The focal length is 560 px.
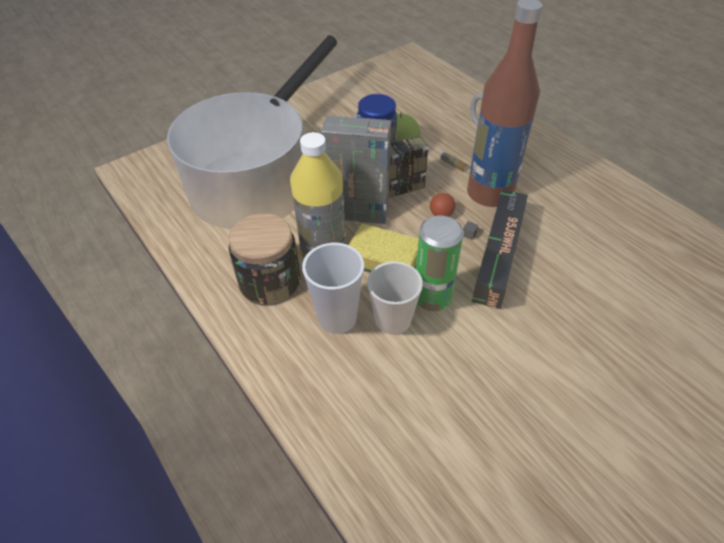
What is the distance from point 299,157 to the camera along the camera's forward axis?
33.34 inches

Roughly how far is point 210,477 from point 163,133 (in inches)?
59.83

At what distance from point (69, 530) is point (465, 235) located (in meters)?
0.636

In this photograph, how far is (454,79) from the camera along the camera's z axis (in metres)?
1.139

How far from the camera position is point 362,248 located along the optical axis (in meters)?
0.795

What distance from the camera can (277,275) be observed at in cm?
72.9

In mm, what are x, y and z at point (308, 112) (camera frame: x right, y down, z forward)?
(-102, -301, 1069)

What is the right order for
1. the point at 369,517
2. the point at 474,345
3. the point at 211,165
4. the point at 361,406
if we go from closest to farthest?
the point at 369,517 → the point at 361,406 → the point at 474,345 → the point at 211,165

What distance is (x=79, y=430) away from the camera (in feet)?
1.906

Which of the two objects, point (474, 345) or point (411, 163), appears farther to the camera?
point (411, 163)

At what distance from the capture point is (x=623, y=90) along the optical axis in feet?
8.322

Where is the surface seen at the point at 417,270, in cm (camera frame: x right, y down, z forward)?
(7.1, -0.2, 72.0)

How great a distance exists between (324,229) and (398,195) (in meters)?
0.198

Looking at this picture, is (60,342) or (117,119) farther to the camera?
(117,119)

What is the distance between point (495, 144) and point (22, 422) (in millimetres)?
660

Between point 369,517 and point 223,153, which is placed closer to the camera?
point 369,517

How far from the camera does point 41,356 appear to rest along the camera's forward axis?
0.607 meters

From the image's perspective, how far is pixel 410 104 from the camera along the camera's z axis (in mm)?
1082

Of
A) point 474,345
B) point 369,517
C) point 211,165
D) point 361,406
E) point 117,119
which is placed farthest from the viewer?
point 117,119

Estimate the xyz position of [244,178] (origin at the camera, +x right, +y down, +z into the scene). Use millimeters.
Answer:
(-164, -130, 792)

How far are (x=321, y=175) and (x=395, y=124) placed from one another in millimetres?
213

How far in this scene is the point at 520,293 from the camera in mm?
779

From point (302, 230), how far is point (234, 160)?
275 millimetres
